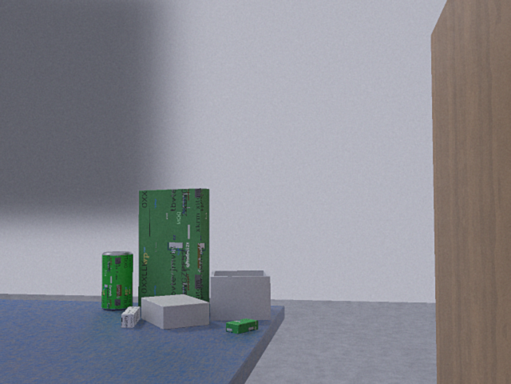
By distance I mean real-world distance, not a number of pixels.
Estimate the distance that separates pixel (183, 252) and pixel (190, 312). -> 7.3 in
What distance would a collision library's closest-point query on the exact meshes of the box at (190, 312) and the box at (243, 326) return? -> 2.6 in
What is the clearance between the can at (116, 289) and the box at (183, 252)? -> 0.5 in
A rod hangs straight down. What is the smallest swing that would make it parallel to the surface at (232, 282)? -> 0°
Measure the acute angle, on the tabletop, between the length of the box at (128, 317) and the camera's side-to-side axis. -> 86°
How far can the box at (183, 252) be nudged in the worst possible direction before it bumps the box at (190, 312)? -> 0.8 in
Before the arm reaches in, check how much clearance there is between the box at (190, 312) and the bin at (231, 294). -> 0.7 in
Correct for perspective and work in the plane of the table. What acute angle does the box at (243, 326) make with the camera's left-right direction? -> 48°
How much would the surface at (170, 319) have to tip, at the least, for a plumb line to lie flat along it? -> 0°
